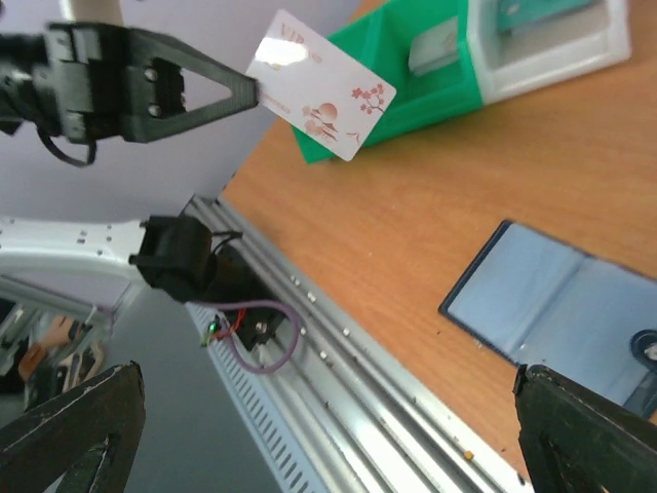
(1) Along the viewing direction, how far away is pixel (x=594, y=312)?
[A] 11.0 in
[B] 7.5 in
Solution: A
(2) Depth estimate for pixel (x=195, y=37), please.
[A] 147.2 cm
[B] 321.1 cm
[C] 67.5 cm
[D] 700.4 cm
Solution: C
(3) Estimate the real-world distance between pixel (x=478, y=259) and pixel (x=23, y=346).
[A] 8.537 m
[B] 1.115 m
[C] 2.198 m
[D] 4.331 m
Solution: B
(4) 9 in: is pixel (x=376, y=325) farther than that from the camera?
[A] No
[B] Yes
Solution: B
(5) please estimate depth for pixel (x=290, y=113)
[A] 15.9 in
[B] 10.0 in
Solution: B
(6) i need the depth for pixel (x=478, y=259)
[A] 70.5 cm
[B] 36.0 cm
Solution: B
